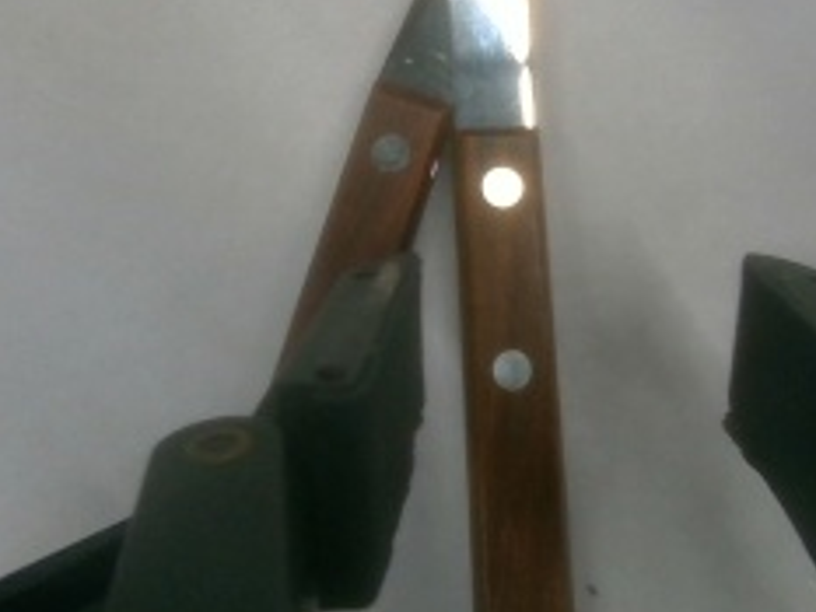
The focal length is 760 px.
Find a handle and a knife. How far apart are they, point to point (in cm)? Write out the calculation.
Handle: pixel (520, 512), depth ≈ 11.7 cm
Knife: pixel (513, 431), depth ≈ 11.7 cm
Gap in the image plane ≈ 1.3 cm
Depth gap = 11.7 − 11.7 = 0.0 cm
Straight-line distance = √(gap in the image plane² + depth gap²) = √(1.3² + 0.0²) = 1.3 cm
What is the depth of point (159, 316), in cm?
12.7
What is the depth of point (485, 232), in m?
0.12
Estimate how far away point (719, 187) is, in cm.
12.9
